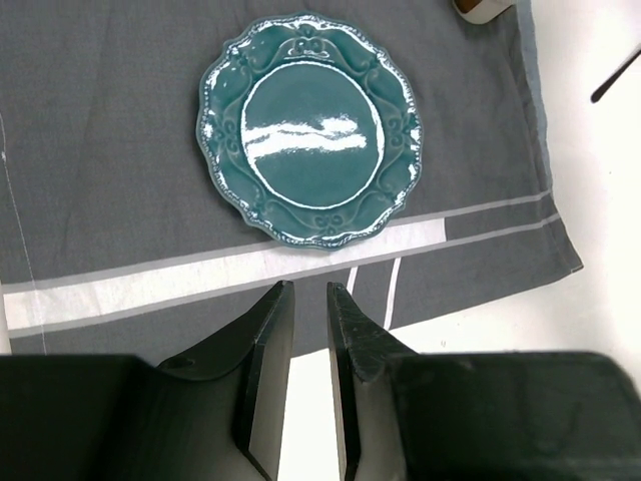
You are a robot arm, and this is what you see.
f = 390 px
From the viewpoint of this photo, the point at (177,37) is 31.4 cm away.
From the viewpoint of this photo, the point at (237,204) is 31.5 cm away.
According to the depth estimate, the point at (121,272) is 29.3 cm from the camera.
